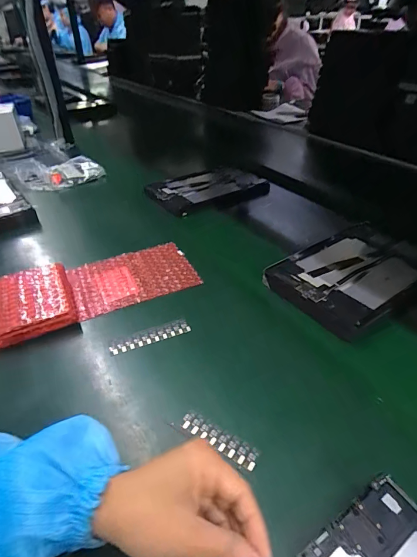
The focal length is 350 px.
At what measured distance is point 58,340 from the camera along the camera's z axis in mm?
440

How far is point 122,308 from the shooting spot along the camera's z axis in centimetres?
47.3

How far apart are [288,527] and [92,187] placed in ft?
2.58

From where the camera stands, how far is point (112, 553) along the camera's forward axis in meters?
0.26

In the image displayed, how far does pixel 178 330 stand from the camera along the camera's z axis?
1.428 feet

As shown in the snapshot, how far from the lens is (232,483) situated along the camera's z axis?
0.23 metres

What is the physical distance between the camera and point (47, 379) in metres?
0.39

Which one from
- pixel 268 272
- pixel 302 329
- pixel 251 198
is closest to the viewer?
pixel 302 329

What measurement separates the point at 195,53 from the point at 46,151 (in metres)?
1.34

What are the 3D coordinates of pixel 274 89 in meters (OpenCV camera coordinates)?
(0.298, -0.849, 1.586)

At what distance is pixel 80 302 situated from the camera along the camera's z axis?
0.48m

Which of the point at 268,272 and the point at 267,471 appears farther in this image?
the point at 268,272

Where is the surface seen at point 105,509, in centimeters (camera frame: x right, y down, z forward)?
(-6.4, 14.4, 21.7)

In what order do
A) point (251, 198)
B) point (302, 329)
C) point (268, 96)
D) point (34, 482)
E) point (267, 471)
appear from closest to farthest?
1. point (34, 482)
2. point (267, 471)
3. point (302, 329)
4. point (251, 198)
5. point (268, 96)

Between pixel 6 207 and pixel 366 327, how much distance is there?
0.66 metres

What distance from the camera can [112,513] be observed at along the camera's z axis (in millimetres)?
215

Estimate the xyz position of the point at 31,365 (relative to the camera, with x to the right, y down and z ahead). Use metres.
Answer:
(-0.208, 0.102, 0.412)

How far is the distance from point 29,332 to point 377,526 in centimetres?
40.1

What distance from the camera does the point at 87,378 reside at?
1.282ft

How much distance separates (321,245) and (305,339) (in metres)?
0.19

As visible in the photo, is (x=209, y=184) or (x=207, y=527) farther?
(x=209, y=184)

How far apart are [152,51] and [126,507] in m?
2.46

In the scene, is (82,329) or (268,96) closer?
(82,329)
